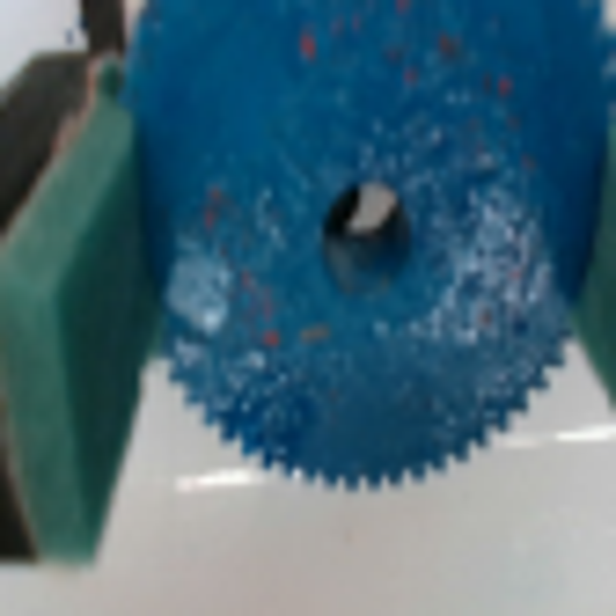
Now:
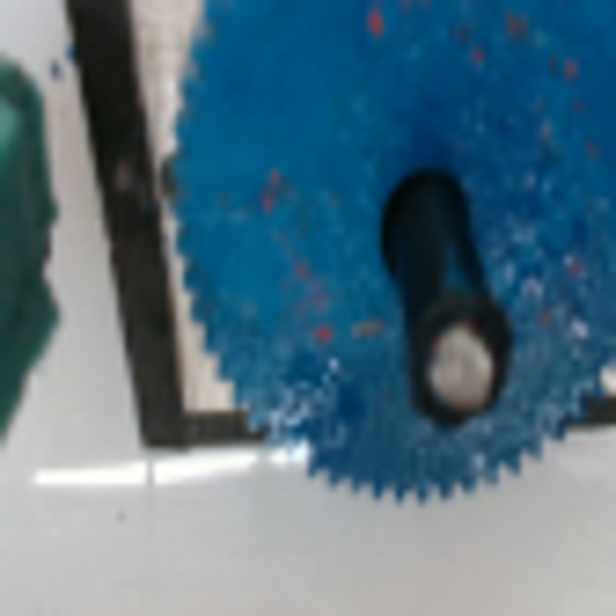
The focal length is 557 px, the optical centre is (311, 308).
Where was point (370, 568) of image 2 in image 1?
[388, 566]
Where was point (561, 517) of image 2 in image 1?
[584, 506]
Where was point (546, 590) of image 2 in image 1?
[571, 584]
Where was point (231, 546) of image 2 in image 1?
[240, 547]
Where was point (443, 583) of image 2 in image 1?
[465, 579]
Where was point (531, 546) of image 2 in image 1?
[555, 537]
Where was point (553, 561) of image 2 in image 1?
[578, 553]
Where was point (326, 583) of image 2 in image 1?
[341, 583]
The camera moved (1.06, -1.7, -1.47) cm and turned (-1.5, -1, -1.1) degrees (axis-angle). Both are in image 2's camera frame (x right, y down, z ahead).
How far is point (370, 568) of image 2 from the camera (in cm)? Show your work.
Same point in image 1: (388, 566)
Lens distortion: too large to triangulate
Depth ≈ 32.0 cm
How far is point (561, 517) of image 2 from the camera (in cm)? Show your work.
Same point in image 1: (584, 506)
Lens distortion: too large to triangulate
Depth ≈ 32.2 cm
